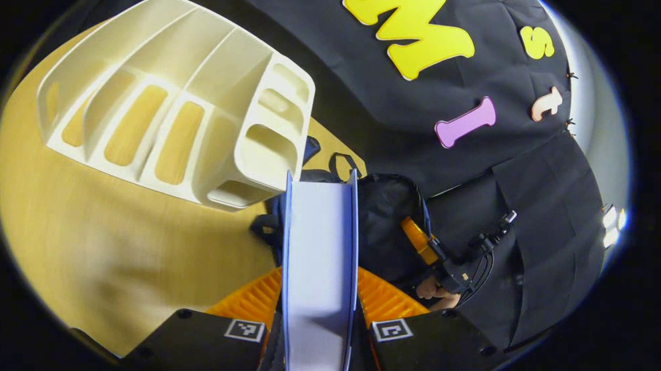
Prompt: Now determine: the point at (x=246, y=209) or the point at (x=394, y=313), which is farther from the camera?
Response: The point at (x=246, y=209)

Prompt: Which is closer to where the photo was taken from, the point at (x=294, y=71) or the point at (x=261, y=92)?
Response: The point at (x=261, y=92)

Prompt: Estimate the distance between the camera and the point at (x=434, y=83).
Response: About 53.6 centimeters

